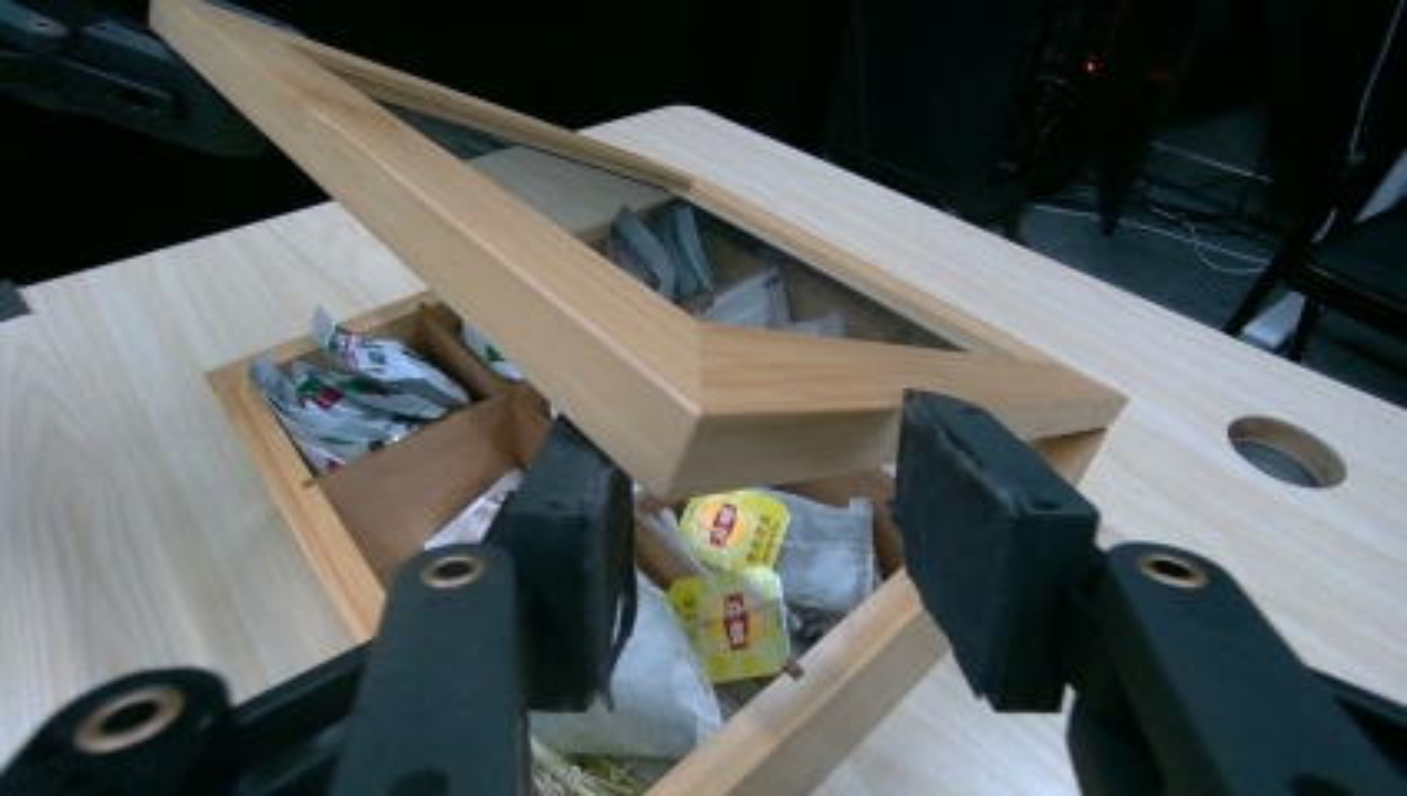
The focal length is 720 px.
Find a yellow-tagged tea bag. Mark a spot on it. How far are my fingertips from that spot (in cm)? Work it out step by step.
Where the fingertips would meet: pixel (759, 439), depth: about 11.2 cm
Yellow-tagged tea bag: pixel (725, 605), depth: about 19.2 cm
Ahead = object depth - fingertip depth = 19.2 - 11.2 = 8.0 cm
Right of the fingertips: about -0.3 cm
Down from the fingertips: about 4.9 cm
Total distance = sqrt(ahead^2 + right^2 + down^2) = sqrt(8.0^2 + (-0.3)^2 + 4.9^2) = 9.4 cm
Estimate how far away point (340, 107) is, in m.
0.176
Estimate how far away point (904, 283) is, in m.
0.307
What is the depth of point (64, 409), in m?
0.349
